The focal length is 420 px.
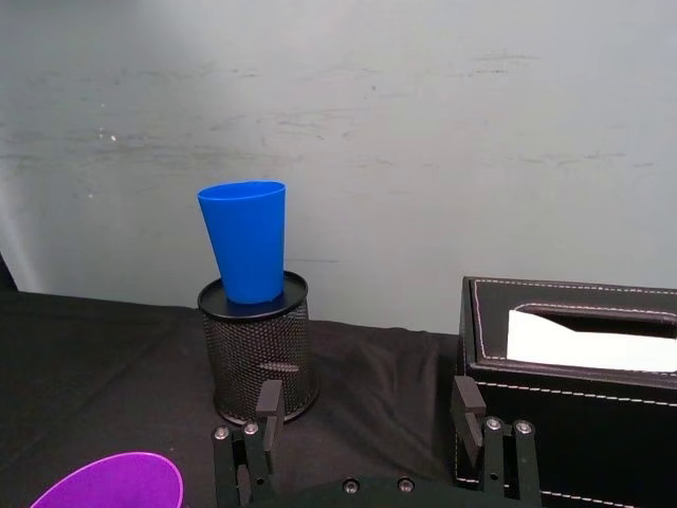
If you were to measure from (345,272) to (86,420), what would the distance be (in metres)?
0.50

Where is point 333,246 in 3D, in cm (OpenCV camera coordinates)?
(-0.7, -1.5, 75.9)

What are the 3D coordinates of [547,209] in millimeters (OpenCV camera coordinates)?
(329, -72, 650)

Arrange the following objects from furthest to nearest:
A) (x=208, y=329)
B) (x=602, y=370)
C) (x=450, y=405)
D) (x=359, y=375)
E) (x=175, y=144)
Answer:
(x=175, y=144)
(x=359, y=375)
(x=450, y=405)
(x=208, y=329)
(x=602, y=370)

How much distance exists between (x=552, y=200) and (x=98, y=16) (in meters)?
0.81

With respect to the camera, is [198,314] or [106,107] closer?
[198,314]

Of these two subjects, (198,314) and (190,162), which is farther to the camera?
(190,162)

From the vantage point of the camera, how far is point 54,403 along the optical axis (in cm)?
35.1

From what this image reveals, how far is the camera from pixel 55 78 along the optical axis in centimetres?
76.6

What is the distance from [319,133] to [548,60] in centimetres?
35.1

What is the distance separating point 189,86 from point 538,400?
0.71 m

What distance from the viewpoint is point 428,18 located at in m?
0.59

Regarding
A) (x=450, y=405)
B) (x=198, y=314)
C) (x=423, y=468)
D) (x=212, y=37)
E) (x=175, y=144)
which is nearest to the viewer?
(x=423, y=468)

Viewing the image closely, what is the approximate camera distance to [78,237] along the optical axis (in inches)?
35.07

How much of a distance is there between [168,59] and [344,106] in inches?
12.41

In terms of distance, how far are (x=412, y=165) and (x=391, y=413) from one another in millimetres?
448

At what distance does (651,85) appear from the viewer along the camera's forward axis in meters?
0.56

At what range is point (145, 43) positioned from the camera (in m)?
0.70

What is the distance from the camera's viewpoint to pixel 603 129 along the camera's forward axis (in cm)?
59.5

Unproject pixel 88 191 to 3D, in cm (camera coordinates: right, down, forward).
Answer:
(-50.7, -12.9, 84.0)

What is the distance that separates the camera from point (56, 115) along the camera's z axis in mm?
794

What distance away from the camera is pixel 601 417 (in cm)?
21.8
